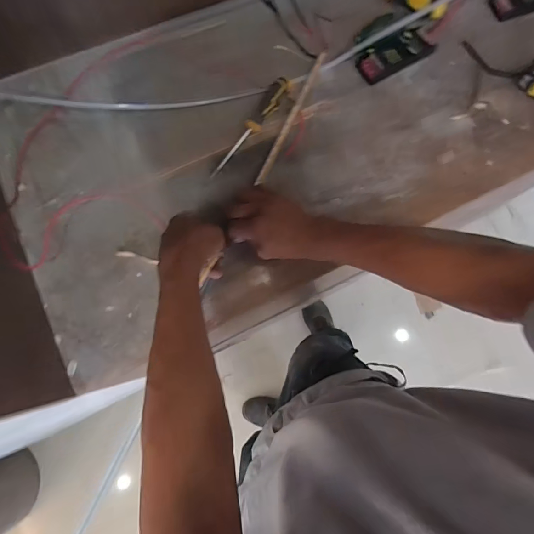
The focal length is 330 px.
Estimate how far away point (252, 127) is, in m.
0.52
